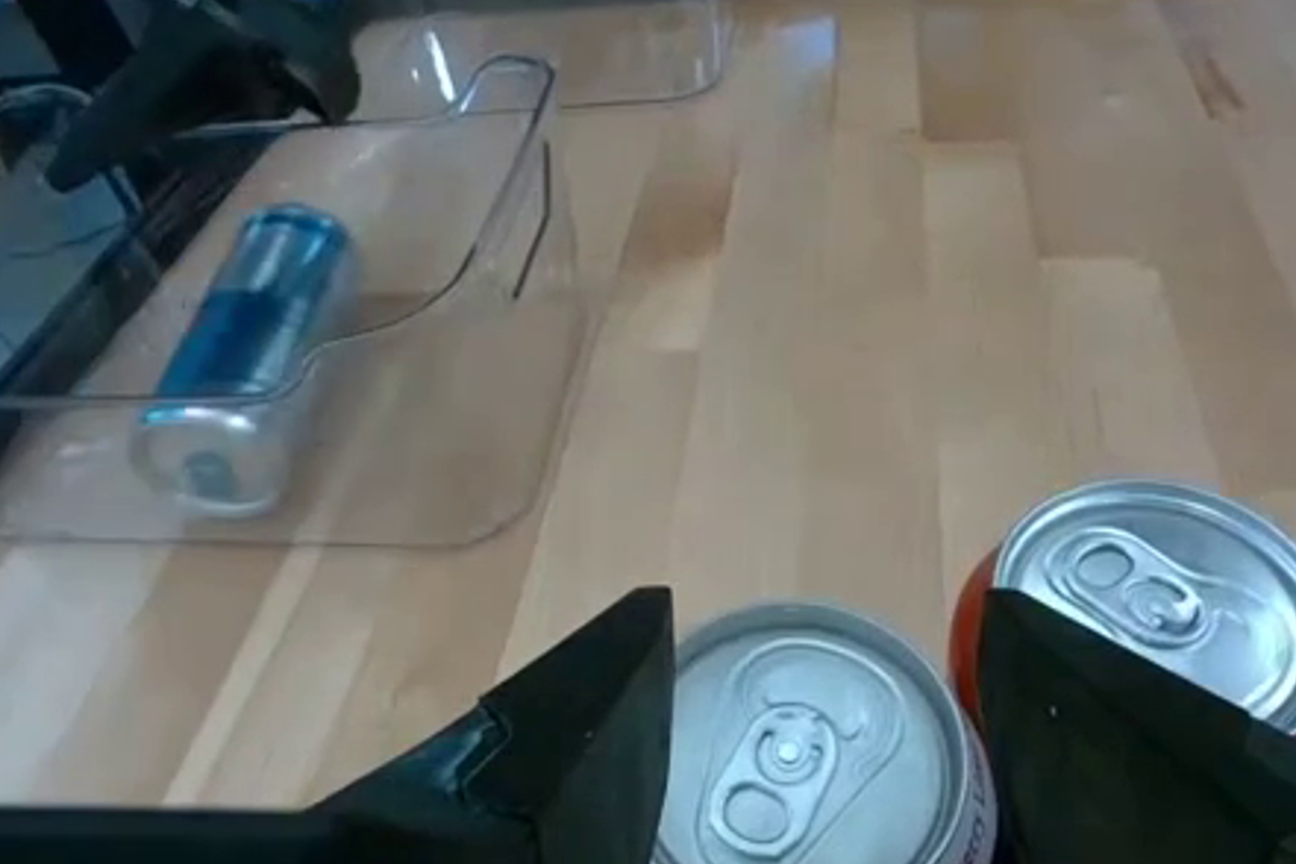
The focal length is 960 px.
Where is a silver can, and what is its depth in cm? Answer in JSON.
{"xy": [227, 368], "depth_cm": 34.5}
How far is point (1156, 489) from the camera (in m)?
0.18
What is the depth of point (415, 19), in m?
0.66
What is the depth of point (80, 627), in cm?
34.0
